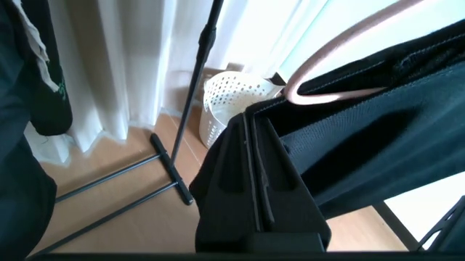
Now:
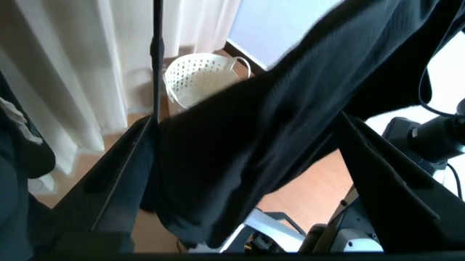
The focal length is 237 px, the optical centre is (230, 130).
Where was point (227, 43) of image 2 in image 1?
[276, 73]
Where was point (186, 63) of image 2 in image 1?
[231, 79]
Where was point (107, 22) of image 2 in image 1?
[168, 12]
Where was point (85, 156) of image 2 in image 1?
[105, 140]
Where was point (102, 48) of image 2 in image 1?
[155, 36]
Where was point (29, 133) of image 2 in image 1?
[47, 75]
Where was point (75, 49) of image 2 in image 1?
[129, 28]
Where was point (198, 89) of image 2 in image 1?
[235, 109]
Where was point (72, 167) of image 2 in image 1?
[90, 146]
